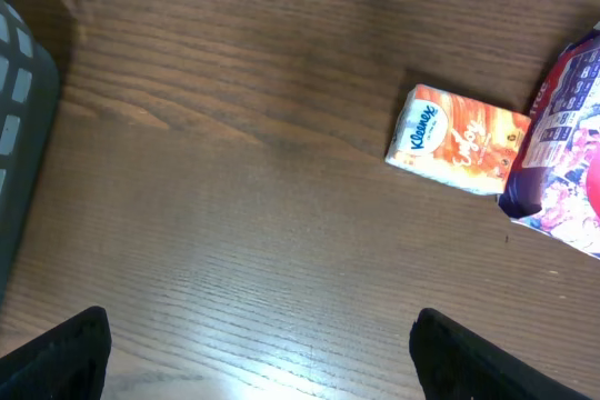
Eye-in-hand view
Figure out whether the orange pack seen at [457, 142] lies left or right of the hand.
Right, as far as I can tell.
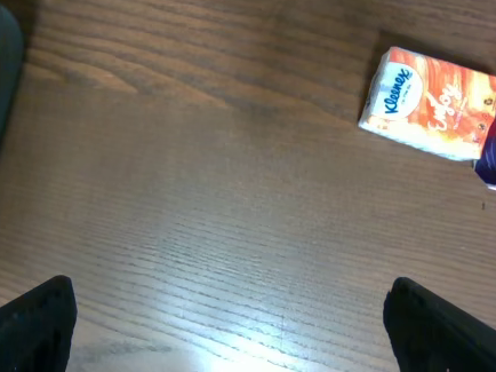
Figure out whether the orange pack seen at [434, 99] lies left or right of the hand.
Right, as far as I can tell.
